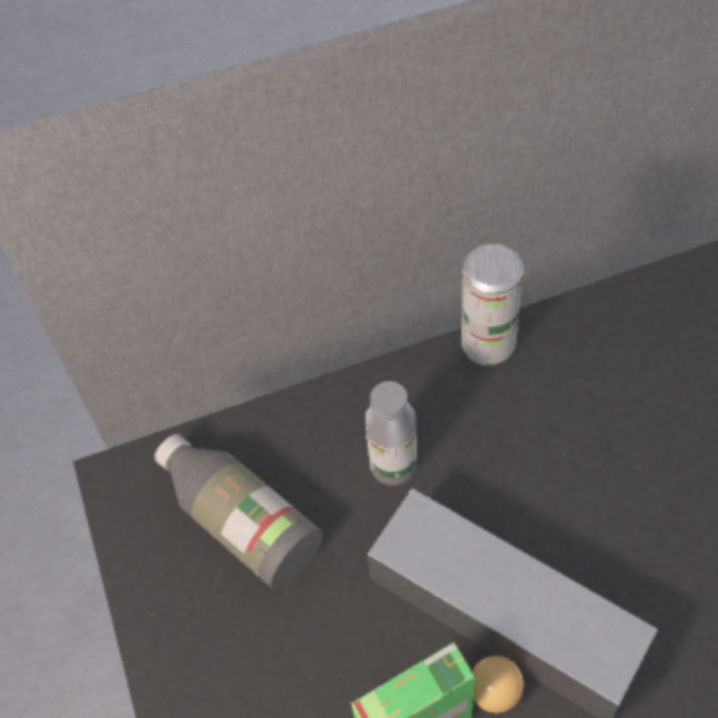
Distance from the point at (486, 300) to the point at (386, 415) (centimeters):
14.4
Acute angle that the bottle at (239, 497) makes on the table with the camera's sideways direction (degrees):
43
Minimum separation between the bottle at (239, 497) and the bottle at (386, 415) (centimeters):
7.7
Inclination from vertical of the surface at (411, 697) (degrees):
89
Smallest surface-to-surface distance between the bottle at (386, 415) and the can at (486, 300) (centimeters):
10.7
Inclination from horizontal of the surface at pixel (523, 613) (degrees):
0
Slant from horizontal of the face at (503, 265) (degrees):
0
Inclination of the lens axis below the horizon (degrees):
59
